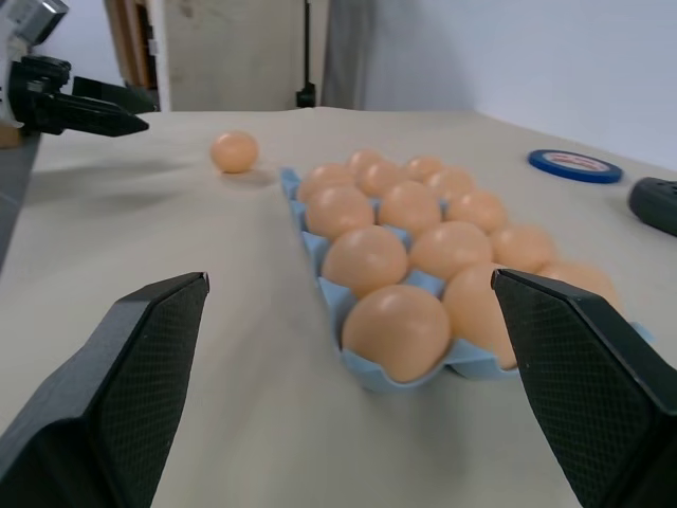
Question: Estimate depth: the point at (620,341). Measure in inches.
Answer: 2.5 inches

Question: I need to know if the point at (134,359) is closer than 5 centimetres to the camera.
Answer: no

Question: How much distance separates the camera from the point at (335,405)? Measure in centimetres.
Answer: 17.7 centimetres

